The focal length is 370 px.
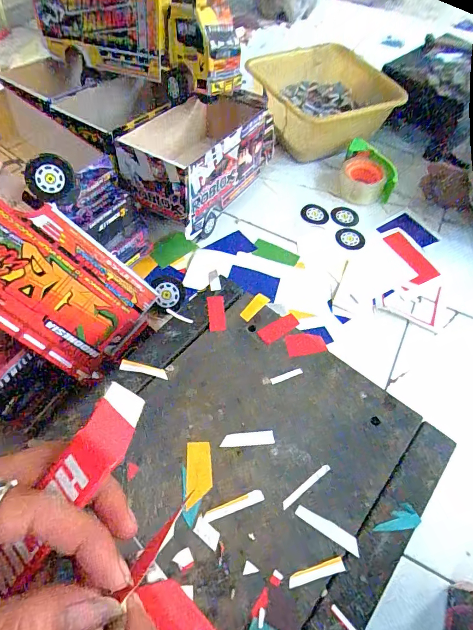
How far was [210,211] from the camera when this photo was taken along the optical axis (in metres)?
0.629

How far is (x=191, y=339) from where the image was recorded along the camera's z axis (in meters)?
0.365

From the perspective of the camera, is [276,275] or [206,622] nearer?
[206,622]

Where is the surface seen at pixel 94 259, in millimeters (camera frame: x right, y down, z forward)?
(-160, -62, 421)

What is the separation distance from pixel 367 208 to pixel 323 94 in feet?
1.023

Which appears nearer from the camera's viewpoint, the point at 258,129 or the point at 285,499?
the point at 285,499

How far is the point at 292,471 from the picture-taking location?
0.996ft

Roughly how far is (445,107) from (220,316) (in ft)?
2.350

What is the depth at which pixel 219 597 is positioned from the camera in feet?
0.842

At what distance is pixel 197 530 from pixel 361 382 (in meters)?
0.186

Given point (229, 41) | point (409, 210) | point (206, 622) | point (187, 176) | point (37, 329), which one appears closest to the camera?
point (206, 622)

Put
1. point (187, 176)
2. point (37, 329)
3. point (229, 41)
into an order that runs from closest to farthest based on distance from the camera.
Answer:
point (37, 329) → point (187, 176) → point (229, 41)

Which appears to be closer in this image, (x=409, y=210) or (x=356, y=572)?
(x=356, y=572)

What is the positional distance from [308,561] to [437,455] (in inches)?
5.39

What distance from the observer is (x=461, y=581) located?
1.418ft

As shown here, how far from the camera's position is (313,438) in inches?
12.53

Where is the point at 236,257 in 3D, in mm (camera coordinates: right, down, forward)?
(0, -102, 663)

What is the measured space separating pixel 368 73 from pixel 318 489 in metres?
0.890

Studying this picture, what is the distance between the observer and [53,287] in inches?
16.17

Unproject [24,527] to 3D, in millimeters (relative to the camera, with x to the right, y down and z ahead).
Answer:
(-85, 85, 150)

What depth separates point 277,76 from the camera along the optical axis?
85.0 cm

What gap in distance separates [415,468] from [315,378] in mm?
107

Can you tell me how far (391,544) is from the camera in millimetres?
279
